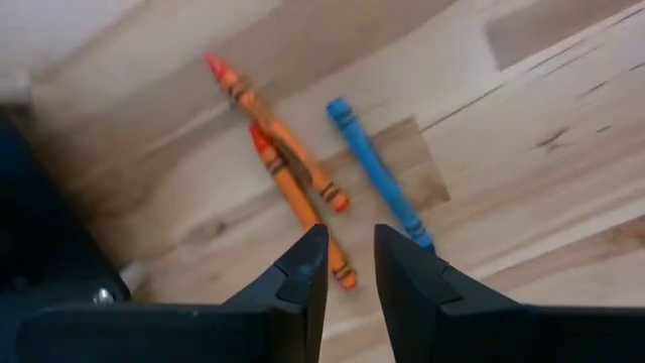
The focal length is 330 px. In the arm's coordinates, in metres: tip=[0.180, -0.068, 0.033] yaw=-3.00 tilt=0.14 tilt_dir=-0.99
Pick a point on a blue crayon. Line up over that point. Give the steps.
Blue crayon: pixel (377, 171)
Where the gripper would land: (352, 201)
Gap right in the image ≈ 0.010 m
Gap up in the image ≈ 0.016 m
Image right, in the arm's axes = (cos(yaw), sin(yaw)) = (cos(-3.00), sin(-3.00)) = (-0.990, -0.141)
Image up, in the arm's axes = (-sin(yaw), cos(yaw)) = (0.141, -0.990)
Move = gap right × image right + gap up × image up = 0.010 × (-0.990, -0.141) + 0.016 × (0.141, -0.990) = (-0.008, -0.017) m
Target = tip + move = (0.180, -0.068) + (-0.008, -0.017) = (0.172, -0.085) m
Length of the move = √((-0.008)² + (-0.017)²) = 0.019 m
Lined up already (within 0.02 m)? 0.019 < 0.02, so yes
